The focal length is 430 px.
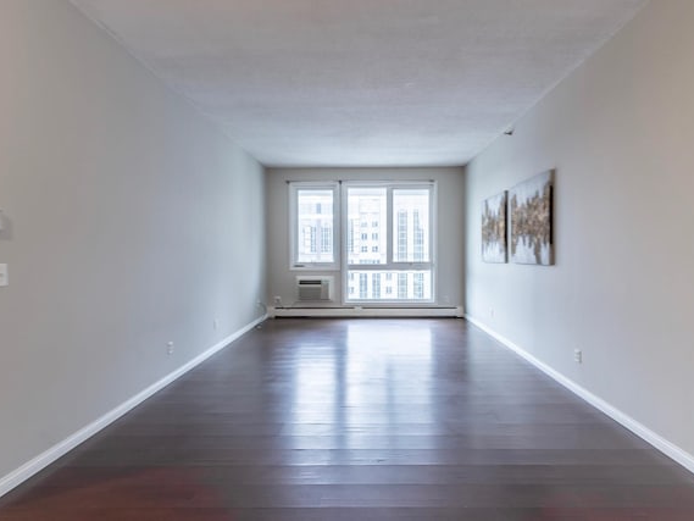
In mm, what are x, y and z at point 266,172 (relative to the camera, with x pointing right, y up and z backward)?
(-1433, 1570, -7653)

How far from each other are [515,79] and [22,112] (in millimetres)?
3521

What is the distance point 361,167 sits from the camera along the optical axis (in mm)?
7574

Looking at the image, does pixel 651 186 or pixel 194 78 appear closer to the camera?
pixel 651 186

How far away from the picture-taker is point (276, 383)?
380 centimetres

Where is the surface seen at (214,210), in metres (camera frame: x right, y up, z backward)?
(-1.55, 0.58, -5.01)

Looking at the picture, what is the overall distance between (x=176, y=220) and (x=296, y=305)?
3.95 metres

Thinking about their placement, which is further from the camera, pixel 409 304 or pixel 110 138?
pixel 409 304

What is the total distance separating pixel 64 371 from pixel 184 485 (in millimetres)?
1007

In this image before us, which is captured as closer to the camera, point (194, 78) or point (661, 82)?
point (661, 82)

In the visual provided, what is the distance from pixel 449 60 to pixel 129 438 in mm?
3476

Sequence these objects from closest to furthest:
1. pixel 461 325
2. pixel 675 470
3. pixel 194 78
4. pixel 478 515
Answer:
pixel 478 515 → pixel 675 470 → pixel 194 78 → pixel 461 325

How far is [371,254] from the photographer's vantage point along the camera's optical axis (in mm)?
7736

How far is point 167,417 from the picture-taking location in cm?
305

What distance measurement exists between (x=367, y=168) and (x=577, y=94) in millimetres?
4457

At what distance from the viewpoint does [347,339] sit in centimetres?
567

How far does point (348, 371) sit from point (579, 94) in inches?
124

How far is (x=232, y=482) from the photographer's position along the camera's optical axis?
2205 millimetres

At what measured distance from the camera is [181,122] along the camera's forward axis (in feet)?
13.4

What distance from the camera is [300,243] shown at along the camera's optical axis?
781 cm

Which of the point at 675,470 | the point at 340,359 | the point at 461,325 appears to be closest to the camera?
the point at 675,470

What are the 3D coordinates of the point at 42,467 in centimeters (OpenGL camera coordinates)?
(-164, -112, -234)

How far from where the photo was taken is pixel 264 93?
3973 millimetres
